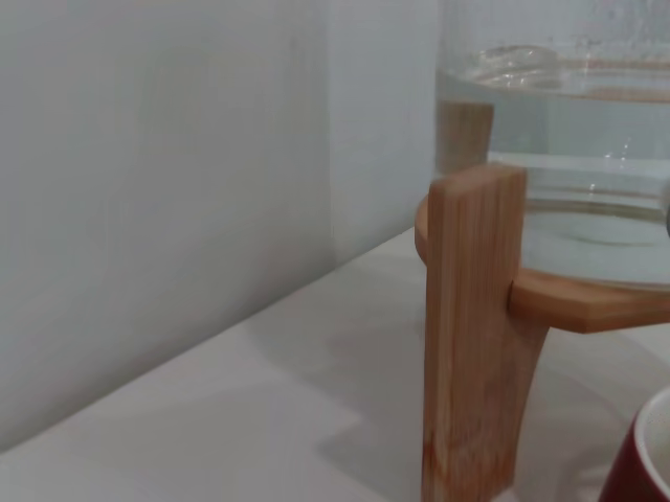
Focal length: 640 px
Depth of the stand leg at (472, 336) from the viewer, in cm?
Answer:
roughly 22.1 cm
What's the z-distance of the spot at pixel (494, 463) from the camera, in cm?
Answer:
roughly 25.6 cm
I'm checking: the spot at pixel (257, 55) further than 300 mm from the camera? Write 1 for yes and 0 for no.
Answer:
1
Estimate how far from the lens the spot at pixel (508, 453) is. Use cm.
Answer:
roughly 25.9 cm
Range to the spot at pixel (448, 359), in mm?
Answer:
roughly 220 mm
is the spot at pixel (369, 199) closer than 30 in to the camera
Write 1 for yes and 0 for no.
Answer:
1
